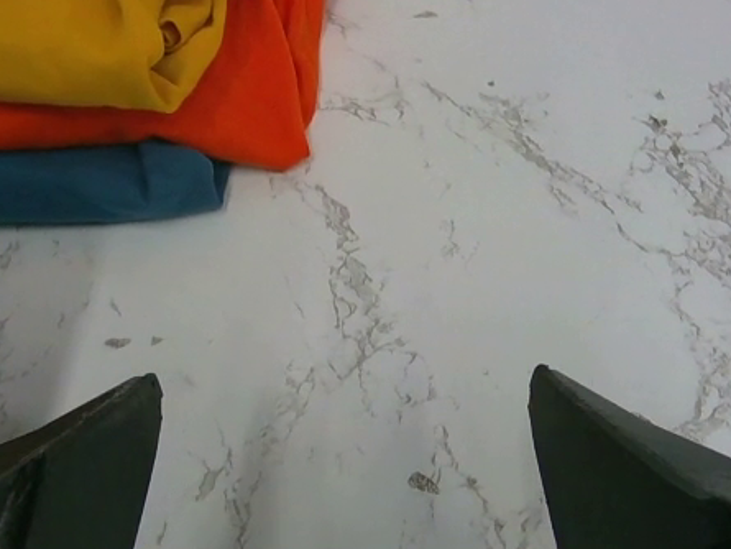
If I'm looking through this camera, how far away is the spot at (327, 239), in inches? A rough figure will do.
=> Approximately 11 inches
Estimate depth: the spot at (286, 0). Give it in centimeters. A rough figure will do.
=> Approximately 32 centimeters
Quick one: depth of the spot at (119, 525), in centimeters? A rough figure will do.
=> Approximately 12 centimeters
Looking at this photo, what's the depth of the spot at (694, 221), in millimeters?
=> Approximately 272 millimeters
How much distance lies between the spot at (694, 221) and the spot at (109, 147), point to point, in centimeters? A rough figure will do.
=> Approximately 24 centimeters
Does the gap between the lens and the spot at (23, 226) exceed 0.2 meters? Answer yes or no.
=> Yes
